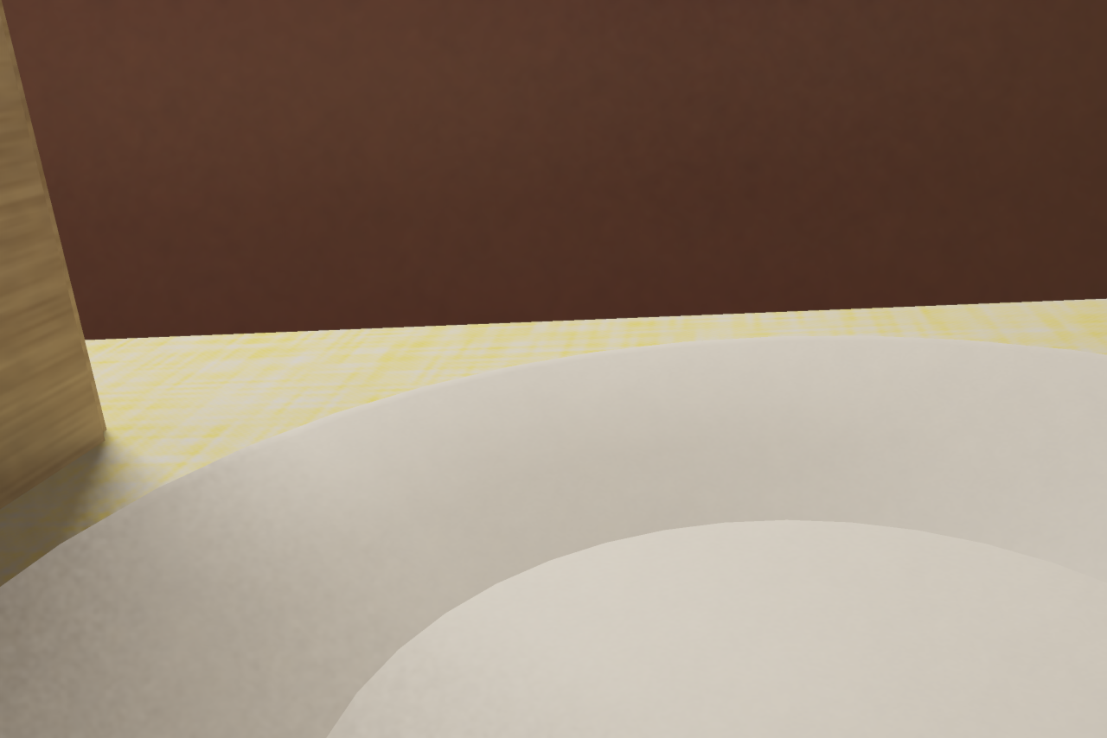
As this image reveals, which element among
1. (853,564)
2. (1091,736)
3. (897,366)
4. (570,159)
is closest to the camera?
(1091,736)

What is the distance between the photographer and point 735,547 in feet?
0.452

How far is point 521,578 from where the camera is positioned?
0.135 m

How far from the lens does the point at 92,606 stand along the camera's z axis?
0.114m

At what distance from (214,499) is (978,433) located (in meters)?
0.106

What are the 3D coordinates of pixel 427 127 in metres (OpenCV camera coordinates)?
(-0.054, -0.104, 0.444)

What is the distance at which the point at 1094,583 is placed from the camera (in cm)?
12.2

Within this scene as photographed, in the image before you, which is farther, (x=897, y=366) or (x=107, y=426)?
(x=107, y=426)

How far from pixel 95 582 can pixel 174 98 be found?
1.269 ft

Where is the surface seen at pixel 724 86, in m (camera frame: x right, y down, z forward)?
(0.070, -0.115, 0.419)

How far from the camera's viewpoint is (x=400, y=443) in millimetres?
152

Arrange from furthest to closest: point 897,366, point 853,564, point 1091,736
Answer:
1. point 897,366
2. point 853,564
3. point 1091,736

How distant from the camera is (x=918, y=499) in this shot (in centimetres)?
14.1

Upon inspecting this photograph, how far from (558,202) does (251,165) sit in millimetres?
140

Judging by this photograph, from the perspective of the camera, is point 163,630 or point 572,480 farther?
point 572,480

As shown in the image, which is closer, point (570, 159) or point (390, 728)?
point (390, 728)

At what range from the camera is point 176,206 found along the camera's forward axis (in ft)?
1.553

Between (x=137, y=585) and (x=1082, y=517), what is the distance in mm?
116

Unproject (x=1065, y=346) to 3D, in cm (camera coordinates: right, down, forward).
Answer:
(10.8, -0.5, 21.7)

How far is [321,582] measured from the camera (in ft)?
0.418

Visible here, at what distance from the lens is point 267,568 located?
12.7 centimetres

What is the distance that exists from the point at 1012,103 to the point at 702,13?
5.00 inches

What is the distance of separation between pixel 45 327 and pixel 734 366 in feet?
0.428
